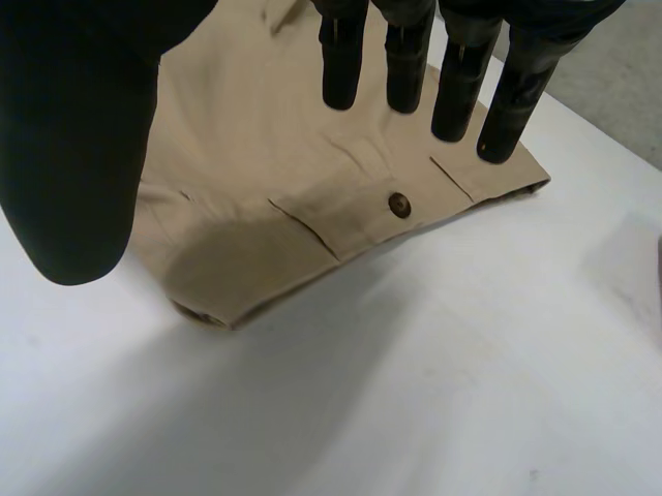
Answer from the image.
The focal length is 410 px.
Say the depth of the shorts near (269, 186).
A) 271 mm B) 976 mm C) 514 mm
A
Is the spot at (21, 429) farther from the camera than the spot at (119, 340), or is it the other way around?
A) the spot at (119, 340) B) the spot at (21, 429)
A
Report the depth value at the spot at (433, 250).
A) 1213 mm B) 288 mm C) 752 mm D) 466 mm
B
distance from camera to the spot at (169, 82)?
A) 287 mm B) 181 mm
A
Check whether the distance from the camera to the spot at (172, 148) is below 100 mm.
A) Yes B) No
B
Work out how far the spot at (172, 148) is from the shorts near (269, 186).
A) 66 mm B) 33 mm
A
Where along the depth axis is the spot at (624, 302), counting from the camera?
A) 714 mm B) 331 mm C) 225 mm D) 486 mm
B
